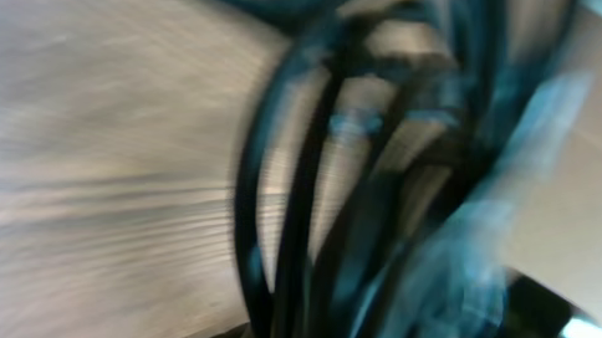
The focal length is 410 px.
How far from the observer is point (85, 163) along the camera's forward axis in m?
0.174

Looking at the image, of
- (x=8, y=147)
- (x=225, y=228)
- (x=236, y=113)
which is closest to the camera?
(x=8, y=147)

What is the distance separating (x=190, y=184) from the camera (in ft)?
0.781

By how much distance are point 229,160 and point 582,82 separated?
85.0 cm

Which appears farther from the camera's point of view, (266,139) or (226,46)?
(266,139)

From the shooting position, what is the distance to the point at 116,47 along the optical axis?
151 millimetres

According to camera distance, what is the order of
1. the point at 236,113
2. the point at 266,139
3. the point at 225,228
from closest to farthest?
the point at 236,113, the point at 266,139, the point at 225,228

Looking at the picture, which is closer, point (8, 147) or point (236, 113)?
point (8, 147)

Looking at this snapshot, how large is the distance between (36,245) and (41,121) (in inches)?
2.68

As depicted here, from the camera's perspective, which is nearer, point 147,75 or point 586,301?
point 147,75

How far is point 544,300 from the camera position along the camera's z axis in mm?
169

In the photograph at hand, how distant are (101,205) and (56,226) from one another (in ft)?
0.069

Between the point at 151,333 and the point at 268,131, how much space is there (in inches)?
7.84

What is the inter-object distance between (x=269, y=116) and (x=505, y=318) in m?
0.164

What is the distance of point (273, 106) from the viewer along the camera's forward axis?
245 millimetres

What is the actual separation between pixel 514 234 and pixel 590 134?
247 millimetres

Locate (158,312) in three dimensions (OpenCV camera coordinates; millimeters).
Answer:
(-110, 112, 313)

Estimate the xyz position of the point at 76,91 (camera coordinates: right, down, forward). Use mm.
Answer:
(-83, -29, 150)

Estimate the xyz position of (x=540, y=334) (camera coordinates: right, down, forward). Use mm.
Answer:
(98, 68, 161)

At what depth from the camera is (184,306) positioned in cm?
34.0

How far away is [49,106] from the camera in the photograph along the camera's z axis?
5.77 inches

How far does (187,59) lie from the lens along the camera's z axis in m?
0.177

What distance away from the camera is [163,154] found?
20.5 cm
